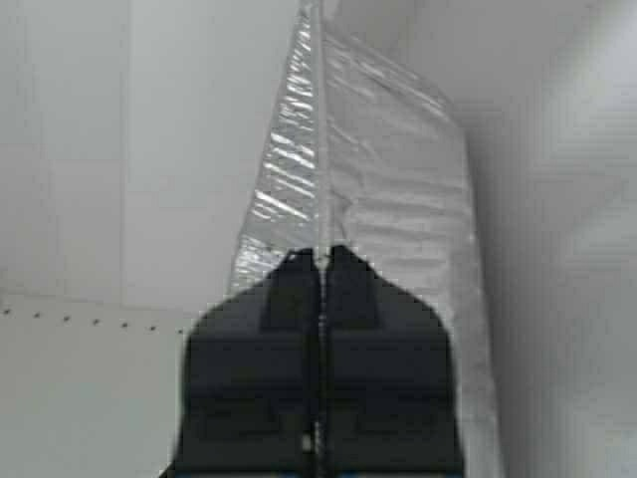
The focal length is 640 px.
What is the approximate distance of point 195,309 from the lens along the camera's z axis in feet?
2.61
